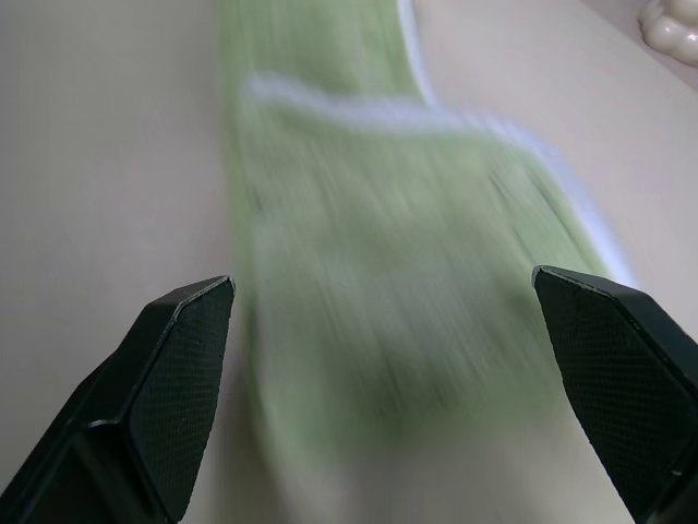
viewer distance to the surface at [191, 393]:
7 centimeters
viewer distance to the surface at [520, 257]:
12 centimeters
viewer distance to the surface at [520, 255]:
12 centimeters
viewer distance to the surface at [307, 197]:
12 centimeters
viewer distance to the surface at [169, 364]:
7 centimeters
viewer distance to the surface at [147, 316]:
7 centimeters
